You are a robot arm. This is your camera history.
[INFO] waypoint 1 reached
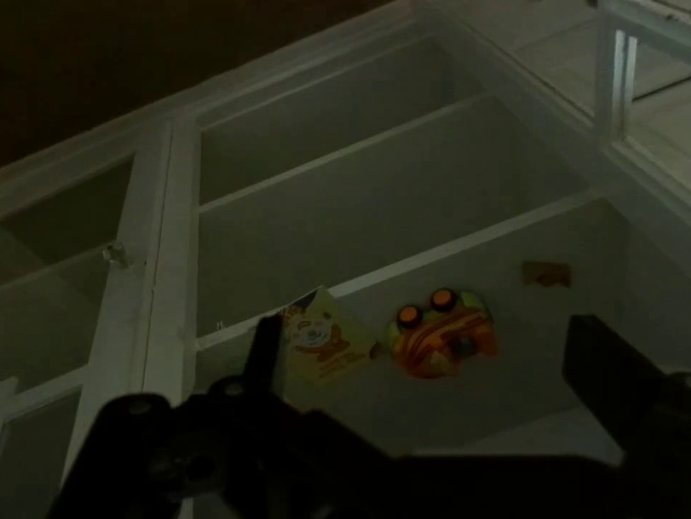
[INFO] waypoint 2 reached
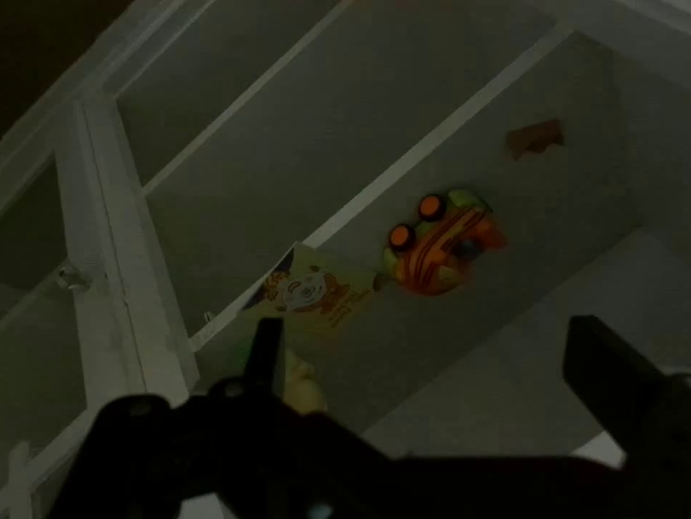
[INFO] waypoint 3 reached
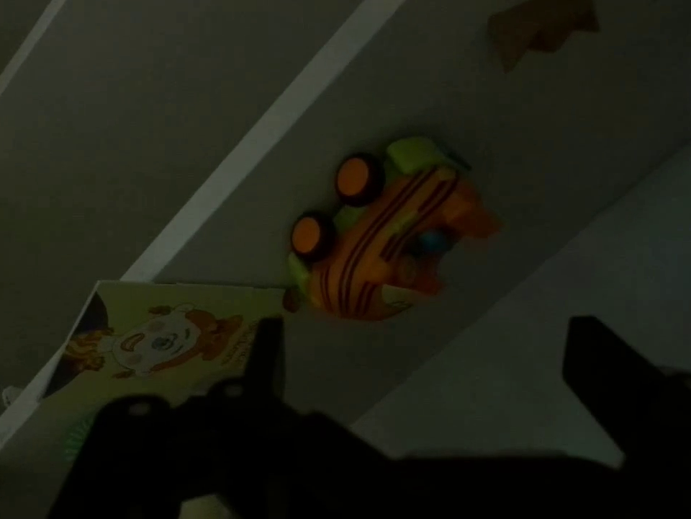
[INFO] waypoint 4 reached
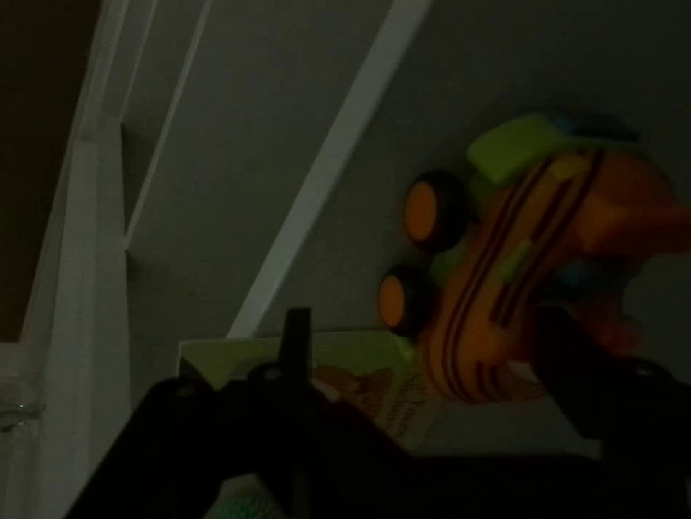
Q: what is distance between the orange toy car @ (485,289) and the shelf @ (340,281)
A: roughly 0.058 m
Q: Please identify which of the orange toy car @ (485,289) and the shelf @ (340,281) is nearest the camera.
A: the orange toy car
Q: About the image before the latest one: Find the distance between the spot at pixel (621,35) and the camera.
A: roughly 0.332 m
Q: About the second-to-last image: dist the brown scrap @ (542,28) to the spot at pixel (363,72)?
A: roughly 0.104 m
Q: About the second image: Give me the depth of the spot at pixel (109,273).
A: roughly 0.597 m
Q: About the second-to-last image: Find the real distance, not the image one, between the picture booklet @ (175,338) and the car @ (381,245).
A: roughly 0.139 m
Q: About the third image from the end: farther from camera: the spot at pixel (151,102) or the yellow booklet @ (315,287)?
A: the spot at pixel (151,102)
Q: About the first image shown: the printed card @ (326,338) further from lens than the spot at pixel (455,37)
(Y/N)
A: N
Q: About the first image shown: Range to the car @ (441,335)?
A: roughly 0.581 m
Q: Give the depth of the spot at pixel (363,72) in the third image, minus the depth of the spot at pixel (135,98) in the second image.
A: -0.649 m
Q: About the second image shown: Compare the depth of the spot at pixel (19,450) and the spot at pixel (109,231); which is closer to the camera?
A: the spot at pixel (19,450)
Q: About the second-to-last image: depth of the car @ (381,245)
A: roughly 0.281 m
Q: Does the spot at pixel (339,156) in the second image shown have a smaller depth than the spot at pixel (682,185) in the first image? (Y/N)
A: N
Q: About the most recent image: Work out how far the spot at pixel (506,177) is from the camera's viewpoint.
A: roughly 0.170 m
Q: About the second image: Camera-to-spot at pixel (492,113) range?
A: roughly 0.498 m
